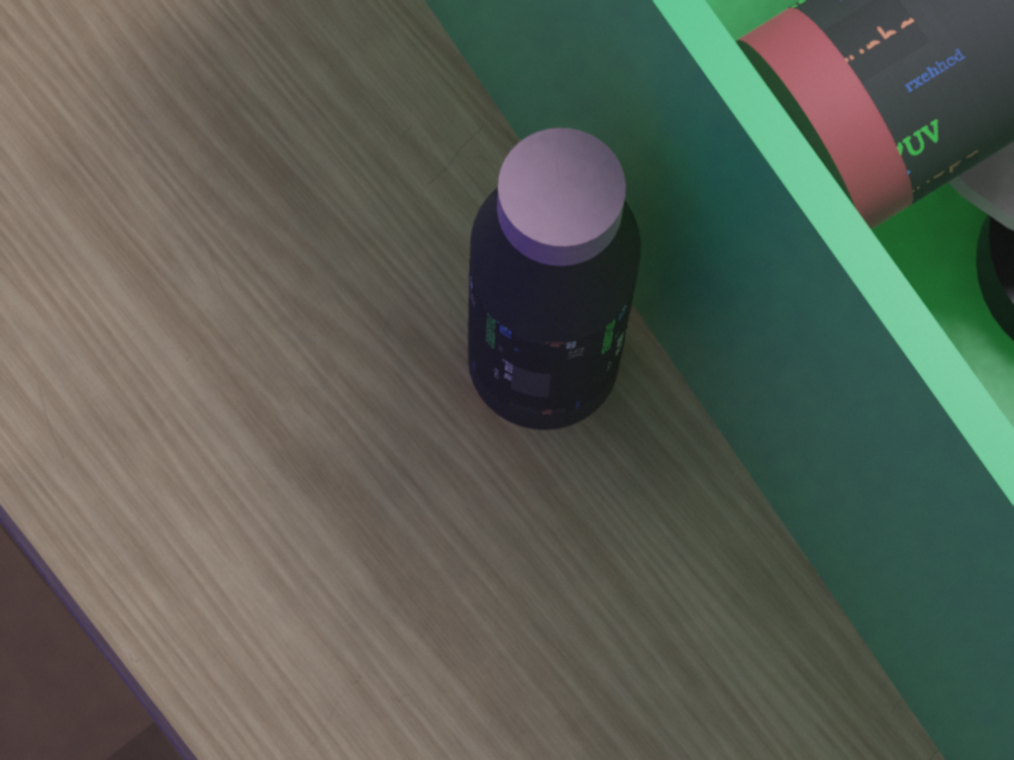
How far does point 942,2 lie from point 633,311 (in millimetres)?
153

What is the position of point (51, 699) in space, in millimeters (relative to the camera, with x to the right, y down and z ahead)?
(-268, 188, 1552)

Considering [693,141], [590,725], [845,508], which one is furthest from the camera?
[590,725]

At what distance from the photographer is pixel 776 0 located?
770 mm

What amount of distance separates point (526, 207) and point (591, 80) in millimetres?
59

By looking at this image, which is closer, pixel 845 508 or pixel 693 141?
pixel 693 141

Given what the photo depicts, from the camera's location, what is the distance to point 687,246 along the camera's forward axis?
2.176 ft

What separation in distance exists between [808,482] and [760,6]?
0.534ft

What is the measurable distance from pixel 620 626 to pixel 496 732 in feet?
0.146

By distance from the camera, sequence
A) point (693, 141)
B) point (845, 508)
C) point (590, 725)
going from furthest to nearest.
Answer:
1. point (590, 725)
2. point (845, 508)
3. point (693, 141)

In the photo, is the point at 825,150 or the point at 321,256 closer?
the point at 825,150

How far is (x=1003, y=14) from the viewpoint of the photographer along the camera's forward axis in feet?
2.042

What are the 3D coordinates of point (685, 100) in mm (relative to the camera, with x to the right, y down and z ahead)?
(41, -64, 601)

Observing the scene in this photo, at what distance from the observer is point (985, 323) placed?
0.740 metres

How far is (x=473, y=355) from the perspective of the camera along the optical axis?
2.329 ft

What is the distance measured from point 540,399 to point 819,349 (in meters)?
0.113

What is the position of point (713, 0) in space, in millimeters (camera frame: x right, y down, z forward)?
(60, -111, 769)

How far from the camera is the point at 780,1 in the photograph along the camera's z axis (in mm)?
770

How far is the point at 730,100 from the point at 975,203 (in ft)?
0.457

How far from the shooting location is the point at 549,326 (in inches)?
25.50

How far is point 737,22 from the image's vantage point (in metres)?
0.767

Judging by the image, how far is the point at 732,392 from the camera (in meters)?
0.699
